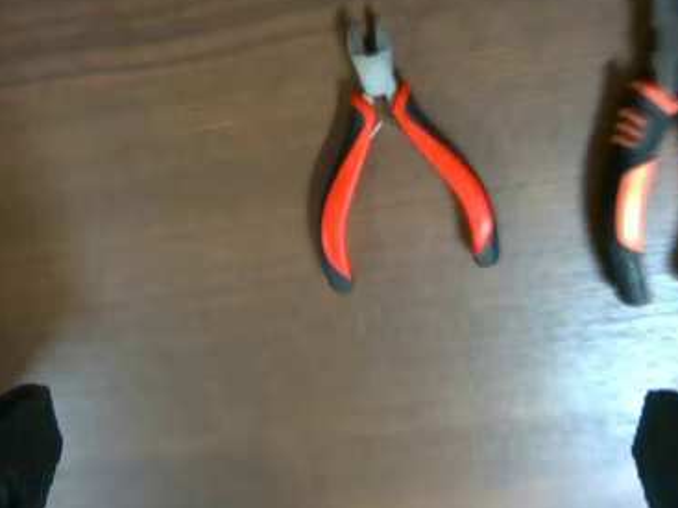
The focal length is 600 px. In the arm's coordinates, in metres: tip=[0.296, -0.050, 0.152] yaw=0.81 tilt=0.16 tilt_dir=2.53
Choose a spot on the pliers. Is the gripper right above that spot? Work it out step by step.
Pliers: at (370, 45)
Spot straight below the gripper: (357, 188)
Gap right in the image ≈ 0.005 m
Gap up in the image ≈ 0.054 m
Image right, in the arm's axes = (cos(yaw), sin(yaw)) = (cos(0.81), sin(0.81)) = (0.689, 0.724)
Image up, in the arm's axes = (-sin(yaw), cos(yaw)) = (-0.724, 0.689)
Move = gap right × image right + gap up × image up = 0.005 × (0.689, 0.724) + 0.054 × (-0.724, 0.689) = (-0.036, 0.041) m
Goal = tip + move = (0.296, -0.050) + (-0.036, 0.041) = (0.260, -0.009) m
Length of the move = √((-0.036)² + 0.041²) = 0.055 m
Lined up (within 0.02 m)? 0.055 ≥ 0.02, so no
